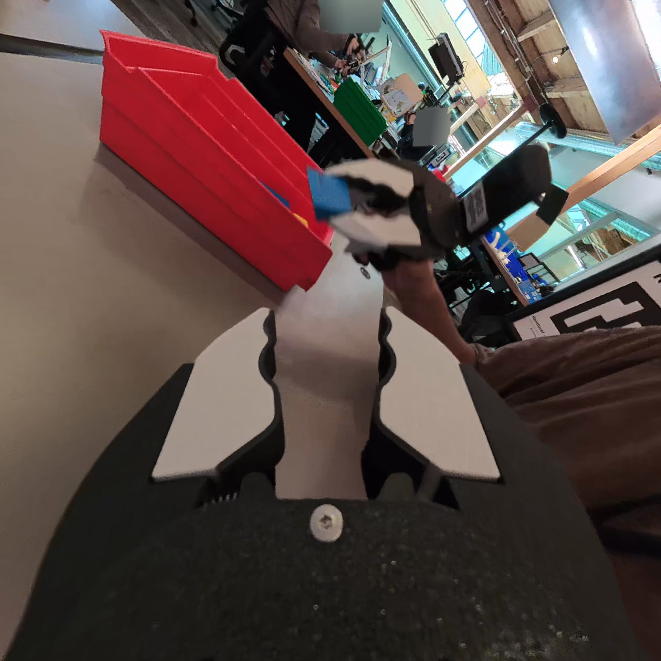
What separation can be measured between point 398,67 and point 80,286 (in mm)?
6581

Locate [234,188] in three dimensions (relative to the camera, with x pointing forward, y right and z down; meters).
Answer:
(0.307, -0.106, -0.157)

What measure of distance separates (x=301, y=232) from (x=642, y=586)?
0.417 m

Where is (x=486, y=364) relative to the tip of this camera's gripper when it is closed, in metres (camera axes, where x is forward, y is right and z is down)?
(0.281, 0.240, 0.061)

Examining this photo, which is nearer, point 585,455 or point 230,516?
point 230,516

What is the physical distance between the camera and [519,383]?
15.35 inches

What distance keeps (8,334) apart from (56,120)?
0.828ft

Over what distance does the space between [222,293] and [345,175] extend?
0.610ft

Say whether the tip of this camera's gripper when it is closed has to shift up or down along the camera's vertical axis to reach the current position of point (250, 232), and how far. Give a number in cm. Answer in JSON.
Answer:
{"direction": "up", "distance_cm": 11.2}

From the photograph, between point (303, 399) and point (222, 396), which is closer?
point (222, 396)

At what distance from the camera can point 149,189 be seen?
32.4 cm

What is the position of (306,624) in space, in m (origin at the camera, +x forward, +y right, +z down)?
(0.039, -0.003, 0.041)

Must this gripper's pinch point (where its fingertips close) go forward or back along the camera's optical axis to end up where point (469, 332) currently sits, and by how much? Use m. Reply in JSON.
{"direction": "forward", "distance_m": 2.371}

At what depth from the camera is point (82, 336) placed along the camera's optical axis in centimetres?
20.6

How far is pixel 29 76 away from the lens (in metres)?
0.290

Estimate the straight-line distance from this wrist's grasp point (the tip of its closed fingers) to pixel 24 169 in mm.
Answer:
308

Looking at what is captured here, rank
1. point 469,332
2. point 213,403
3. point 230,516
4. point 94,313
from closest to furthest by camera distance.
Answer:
point 230,516 < point 213,403 < point 94,313 < point 469,332

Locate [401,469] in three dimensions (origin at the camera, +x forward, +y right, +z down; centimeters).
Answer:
(6.9, 1.8, 3.5)

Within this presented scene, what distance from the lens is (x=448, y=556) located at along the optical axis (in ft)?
0.148

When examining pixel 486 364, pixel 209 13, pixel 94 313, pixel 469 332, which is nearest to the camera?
pixel 94 313

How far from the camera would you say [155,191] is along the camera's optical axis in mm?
329

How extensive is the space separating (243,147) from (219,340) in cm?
47.8

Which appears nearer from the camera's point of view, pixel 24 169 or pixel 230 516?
pixel 230 516

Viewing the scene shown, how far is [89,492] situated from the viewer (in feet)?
0.187

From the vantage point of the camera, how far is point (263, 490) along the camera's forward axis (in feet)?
0.186

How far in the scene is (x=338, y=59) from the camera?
174.0 cm

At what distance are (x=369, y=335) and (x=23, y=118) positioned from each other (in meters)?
0.484
